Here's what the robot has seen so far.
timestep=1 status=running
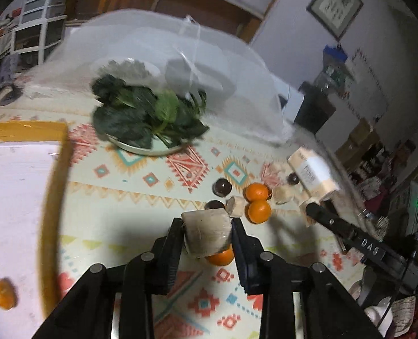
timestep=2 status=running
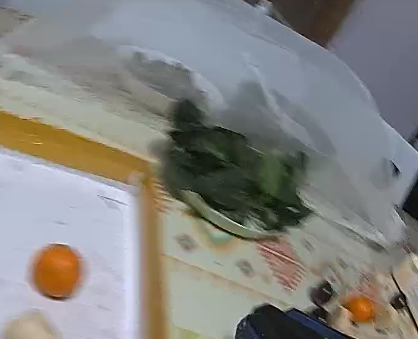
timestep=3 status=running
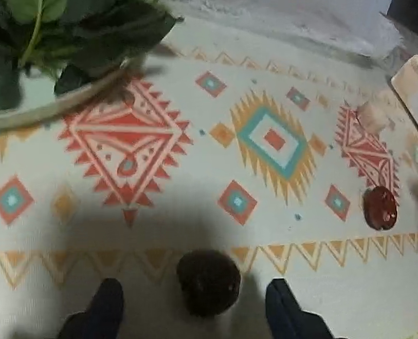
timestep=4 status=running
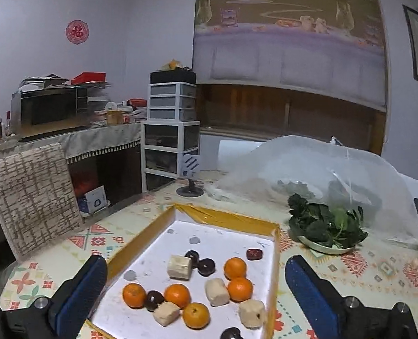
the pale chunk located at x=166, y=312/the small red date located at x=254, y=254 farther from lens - The small red date.
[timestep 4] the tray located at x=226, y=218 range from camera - 42.7 centimetres.
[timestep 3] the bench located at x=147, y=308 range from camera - 12.0 centimetres.
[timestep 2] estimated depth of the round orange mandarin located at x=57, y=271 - 21.9 centimetres.
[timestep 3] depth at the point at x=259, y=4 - 26.1 centimetres.
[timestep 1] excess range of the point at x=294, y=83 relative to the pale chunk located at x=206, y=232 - 126.4 centimetres.
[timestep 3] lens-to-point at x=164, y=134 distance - 17.3 centimetres.
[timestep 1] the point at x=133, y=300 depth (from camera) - 4.7 centimetres.
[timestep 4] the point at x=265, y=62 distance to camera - 138.1 centimetres.
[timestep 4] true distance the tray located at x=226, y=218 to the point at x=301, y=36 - 148.8 centimetres.
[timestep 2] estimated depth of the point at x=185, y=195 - 40.0 centimetres.
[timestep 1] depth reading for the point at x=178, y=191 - 23.7 centimetres.
